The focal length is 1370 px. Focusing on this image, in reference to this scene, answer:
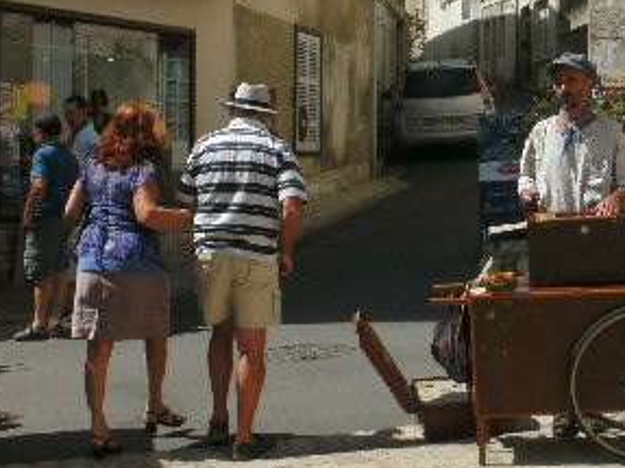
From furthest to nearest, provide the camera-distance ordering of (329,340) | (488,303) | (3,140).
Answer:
(3,140) → (329,340) → (488,303)

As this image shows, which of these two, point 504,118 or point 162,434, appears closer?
point 162,434

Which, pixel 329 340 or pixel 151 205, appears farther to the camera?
pixel 329 340

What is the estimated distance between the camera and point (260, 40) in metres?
16.9

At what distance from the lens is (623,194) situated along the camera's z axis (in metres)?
6.43

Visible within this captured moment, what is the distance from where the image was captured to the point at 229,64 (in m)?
16.0

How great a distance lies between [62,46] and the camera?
44.1ft

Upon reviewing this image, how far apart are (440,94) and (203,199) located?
18422 mm

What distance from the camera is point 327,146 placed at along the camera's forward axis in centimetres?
1994

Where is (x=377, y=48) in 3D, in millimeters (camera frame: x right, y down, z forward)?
(1167, -3327, 24533)

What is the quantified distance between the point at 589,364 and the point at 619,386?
0.17 m

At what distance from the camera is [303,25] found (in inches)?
730

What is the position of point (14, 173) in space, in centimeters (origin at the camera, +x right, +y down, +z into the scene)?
(-270, -56, 1276)

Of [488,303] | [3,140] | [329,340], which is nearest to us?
[488,303]

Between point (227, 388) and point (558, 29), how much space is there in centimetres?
2691

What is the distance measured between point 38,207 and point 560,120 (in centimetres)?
490

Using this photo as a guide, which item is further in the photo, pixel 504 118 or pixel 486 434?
pixel 504 118

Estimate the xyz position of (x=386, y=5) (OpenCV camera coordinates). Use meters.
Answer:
(1.48, -4.60, 27.37)

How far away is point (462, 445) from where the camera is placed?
6.72m

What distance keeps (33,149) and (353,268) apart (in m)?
3.28

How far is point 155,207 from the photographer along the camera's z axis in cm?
658

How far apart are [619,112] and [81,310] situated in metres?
8.12

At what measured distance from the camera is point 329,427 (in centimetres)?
729
